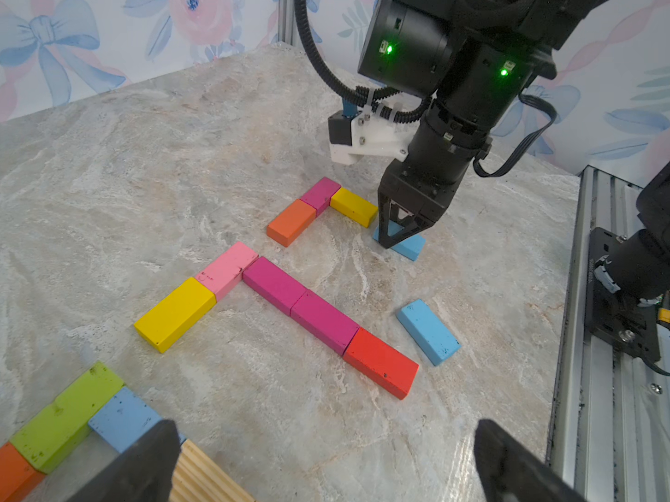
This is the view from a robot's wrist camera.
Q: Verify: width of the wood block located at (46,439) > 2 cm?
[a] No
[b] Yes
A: b
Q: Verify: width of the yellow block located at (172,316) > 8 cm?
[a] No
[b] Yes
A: a
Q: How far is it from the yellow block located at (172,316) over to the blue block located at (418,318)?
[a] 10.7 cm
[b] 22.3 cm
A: b
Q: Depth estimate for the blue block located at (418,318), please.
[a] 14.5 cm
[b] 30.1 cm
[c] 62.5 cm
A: b
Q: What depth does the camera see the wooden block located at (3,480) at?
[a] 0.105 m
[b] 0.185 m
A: b
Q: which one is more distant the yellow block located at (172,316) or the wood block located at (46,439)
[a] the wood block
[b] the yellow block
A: b
